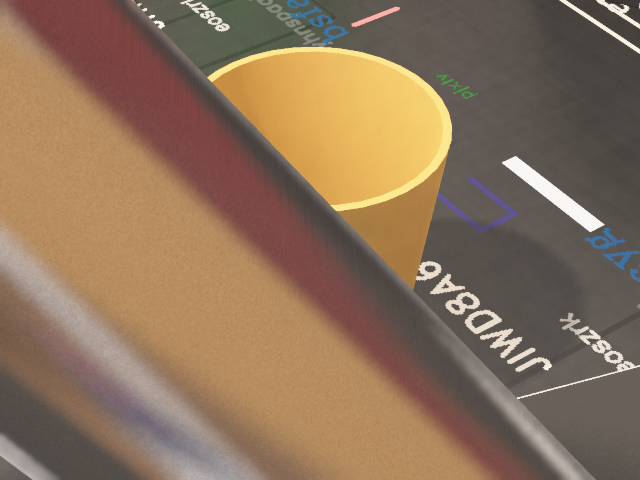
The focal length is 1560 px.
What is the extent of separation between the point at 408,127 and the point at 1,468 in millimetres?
187

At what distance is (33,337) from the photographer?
253 mm

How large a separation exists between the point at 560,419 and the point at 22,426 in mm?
323

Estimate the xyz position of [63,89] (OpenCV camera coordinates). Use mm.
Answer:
(-40, -23, 243)

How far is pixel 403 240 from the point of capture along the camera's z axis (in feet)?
1.700

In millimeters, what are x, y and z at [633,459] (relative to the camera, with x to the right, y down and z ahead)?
(109, 77, 546)

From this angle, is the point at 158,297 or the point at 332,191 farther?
the point at 332,191

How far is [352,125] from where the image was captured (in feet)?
1.872

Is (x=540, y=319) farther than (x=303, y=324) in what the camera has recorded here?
Yes

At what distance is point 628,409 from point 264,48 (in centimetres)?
27.6

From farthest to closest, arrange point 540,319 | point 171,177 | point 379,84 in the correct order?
1. point 540,319
2. point 379,84
3. point 171,177

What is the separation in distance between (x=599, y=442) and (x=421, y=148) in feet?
0.397

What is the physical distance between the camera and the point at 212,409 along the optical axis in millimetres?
270

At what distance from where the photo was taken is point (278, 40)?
75.3cm

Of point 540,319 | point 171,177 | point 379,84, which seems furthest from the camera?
point 540,319

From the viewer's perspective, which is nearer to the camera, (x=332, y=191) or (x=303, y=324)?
(x=303, y=324)

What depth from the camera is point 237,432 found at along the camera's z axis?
0.899 feet

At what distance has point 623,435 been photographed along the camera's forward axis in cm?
55.4

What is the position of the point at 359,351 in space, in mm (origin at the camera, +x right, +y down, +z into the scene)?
(7, 21, 288)

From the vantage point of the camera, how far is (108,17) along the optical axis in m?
0.256

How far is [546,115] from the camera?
711 millimetres

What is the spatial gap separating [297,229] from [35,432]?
5.8 cm
